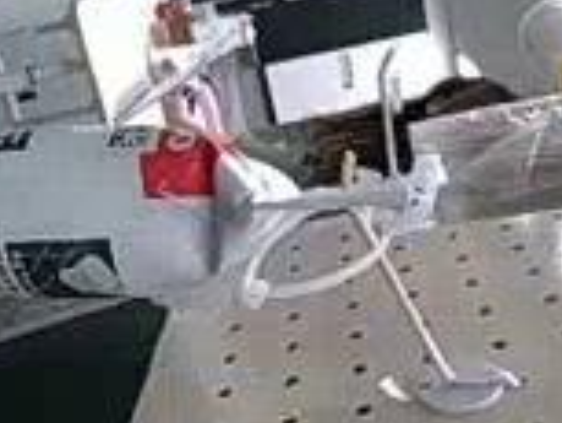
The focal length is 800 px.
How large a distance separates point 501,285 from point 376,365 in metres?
0.083

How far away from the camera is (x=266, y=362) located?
0.377 metres

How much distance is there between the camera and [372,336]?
376 millimetres

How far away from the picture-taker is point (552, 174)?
0.251 meters

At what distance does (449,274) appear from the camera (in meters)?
0.417

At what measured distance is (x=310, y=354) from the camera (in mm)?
375

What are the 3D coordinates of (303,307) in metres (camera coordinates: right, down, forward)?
(0.012, 0.051, 0.425)

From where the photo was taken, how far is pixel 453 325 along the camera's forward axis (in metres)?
0.368

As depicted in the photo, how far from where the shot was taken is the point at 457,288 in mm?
400

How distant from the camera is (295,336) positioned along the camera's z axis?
394mm

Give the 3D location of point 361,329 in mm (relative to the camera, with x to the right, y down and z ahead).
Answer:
(39, 57, 386)

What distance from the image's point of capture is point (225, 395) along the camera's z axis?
363 mm

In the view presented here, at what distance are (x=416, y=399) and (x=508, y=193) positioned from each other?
10.6cm

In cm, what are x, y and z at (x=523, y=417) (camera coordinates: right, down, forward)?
(8.9, 7.6, 29.3)

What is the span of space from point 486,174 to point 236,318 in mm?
211
